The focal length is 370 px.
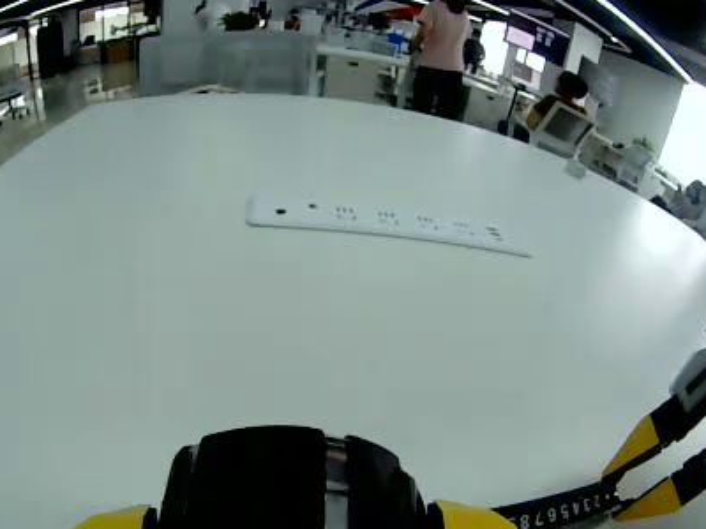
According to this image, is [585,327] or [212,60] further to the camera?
[212,60]

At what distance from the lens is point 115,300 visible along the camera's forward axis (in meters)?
0.22

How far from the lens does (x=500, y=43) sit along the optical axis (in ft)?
11.19

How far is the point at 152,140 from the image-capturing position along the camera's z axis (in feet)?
1.57

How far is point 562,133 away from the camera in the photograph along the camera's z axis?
247.0cm

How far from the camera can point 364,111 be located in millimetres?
769

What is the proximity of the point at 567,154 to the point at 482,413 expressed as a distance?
3.07 meters

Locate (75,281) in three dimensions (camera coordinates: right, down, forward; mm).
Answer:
(-209, 4, 228)

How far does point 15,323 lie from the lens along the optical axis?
18.3cm

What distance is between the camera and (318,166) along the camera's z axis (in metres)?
0.46

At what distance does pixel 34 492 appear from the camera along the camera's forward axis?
10.7 cm

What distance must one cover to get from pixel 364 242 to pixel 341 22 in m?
6.04

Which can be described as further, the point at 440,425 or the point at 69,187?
the point at 69,187

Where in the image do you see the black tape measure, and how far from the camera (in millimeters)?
[288, 515], 69 millimeters

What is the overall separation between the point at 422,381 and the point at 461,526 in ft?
0.46

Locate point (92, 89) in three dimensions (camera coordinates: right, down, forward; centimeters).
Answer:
(-337.9, -261.3, 381.9)

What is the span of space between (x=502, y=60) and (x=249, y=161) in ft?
13.60

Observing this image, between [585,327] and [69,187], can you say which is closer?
[585,327]
